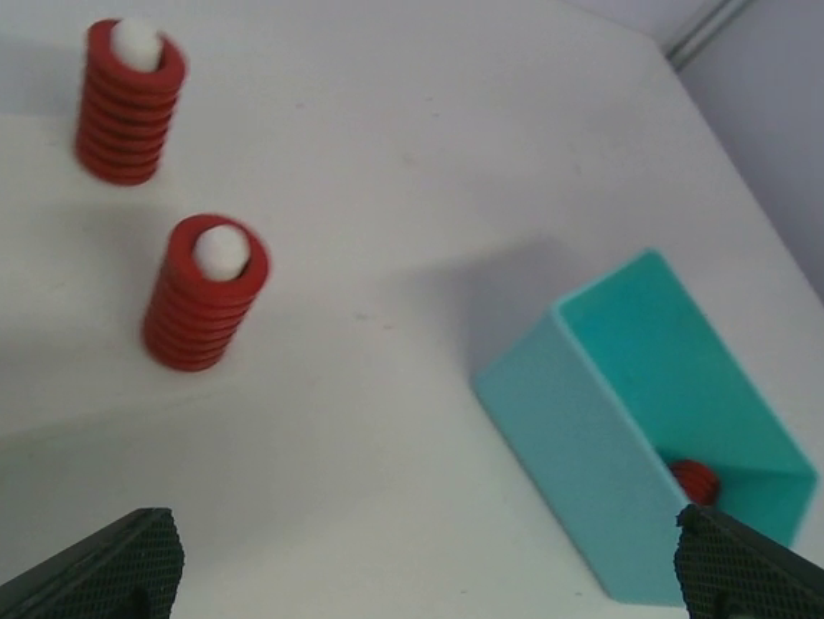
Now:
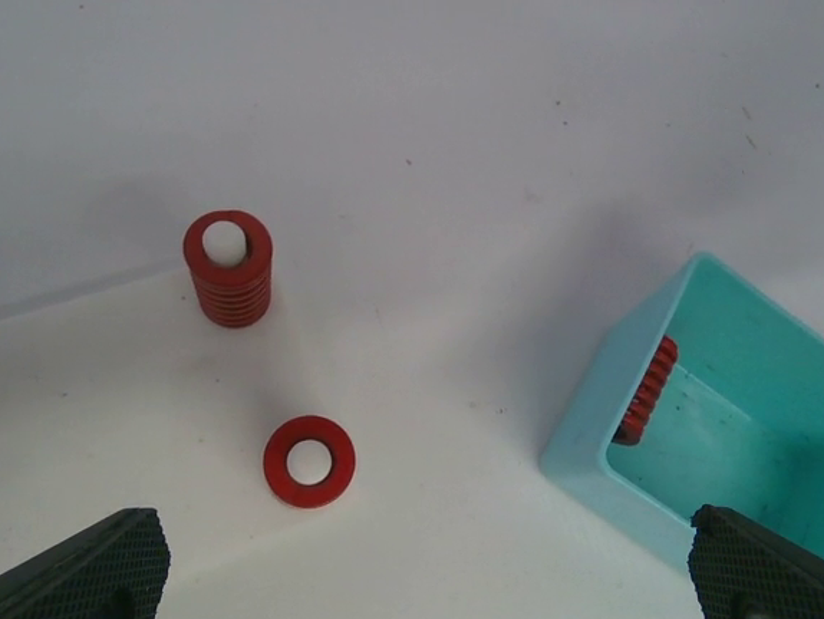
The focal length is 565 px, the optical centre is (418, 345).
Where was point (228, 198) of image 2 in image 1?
hidden
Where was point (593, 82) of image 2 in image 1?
[455, 91]
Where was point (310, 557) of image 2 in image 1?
[185, 440]
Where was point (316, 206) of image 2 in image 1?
[207, 113]
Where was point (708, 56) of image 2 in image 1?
[539, 101]
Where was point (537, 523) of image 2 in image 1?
[429, 431]
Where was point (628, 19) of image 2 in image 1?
[479, 58]
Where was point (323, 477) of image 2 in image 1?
[238, 264]
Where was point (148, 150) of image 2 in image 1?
[18, 15]
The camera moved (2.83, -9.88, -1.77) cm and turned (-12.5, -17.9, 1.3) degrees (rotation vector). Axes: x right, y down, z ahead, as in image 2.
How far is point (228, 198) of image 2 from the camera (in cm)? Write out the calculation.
Match in image 1: hidden, so can't triangulate
Depth: about 26.3 cm
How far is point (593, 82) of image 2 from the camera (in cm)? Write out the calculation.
Match in image 1: (455, 91)
Lens distortion: small
With the camera's turn undone = (455, 91) rotated by (12.5, 17.9, -1.3) degrees = (654, -109)
Parallax in y = -109 - 82 = -191 px
Pixels from centre = -109 - 345 = -454 px
Depth = (focal length * move down - pixels from centre * move ahead) / parallax = (565 * (-9.88) - (-454) * (-1.77)) / (-191) = (-5582.2 - 803.58) / (-191) = -6385.78 / (-191) = 33.4 cm
